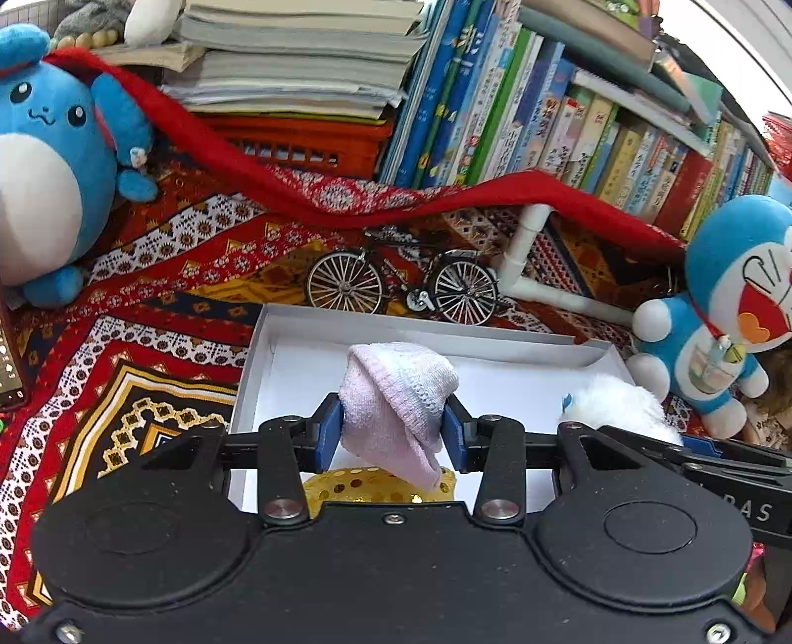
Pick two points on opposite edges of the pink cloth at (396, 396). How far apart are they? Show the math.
Physical size ≈ 5.2 cm
Endpoints: (383, 467), (407, 343)
Size in the image = √((407 − 383)² + (467 − 343)²) = 126 px
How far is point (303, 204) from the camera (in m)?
0.28
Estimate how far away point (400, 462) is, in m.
0.14
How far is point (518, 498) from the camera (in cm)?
6.2
